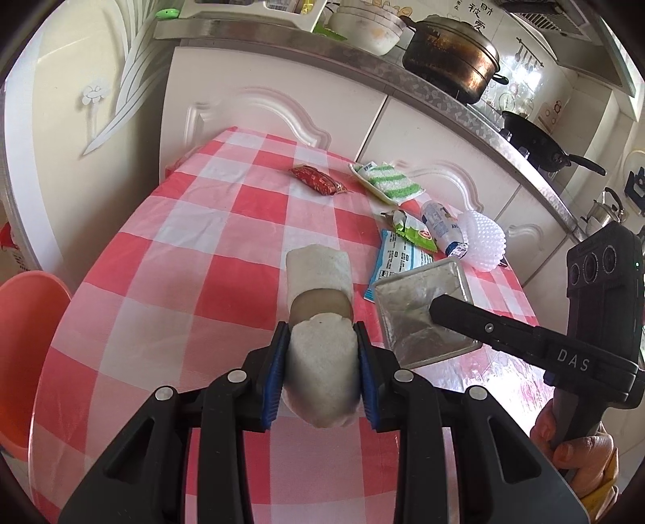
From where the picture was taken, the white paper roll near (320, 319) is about 10.3 centimeters away.
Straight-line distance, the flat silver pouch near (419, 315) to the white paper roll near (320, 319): 7.8 centimeters.
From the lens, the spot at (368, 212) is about 31.4 centimeters away.
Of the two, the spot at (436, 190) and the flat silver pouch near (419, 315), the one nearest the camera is the flat silver pouch near (419, 315).
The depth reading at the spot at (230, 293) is 16.7 centimeters.
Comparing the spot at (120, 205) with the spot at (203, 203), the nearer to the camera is the spot at (203, 203).
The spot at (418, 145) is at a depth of 41.9 centimeters.
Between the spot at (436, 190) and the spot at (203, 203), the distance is 46.6 centimeters.
